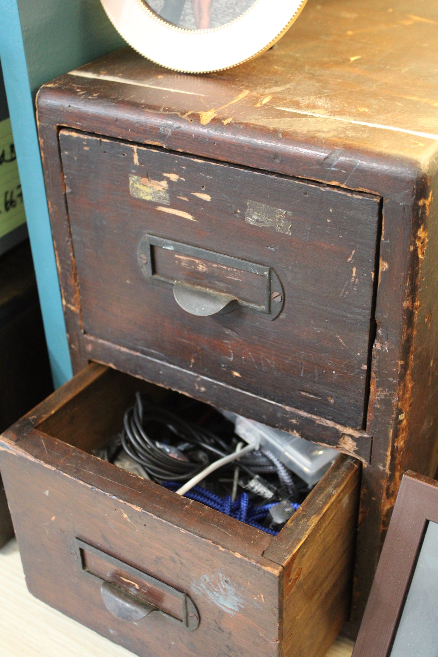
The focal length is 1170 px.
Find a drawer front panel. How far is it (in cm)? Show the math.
Location: (234, 230)
Opposite edges: (65, 185), (368, 345)
Apparent size = √((368 - 65)² + (345 - 185)²) = 343 px
True size ≈ 22.0 cm
Depth = focal length · true size / apparent size = 1170 · 22.0 / 343 = 75.0 cm
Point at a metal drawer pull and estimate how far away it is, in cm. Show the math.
Location: (210, 279)
Opposite edges: (137, 255), (283, 303)
Apparent size = √((283 - 137)² + (303 - 255)²) = 154 px
True size ≈ 10.0 cm
Depth = focal length · true size / apparent size = 1170 · 10.0 / 154 = 76.0 cm
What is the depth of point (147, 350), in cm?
82.9
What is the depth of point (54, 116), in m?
0.769
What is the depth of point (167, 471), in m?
0.841
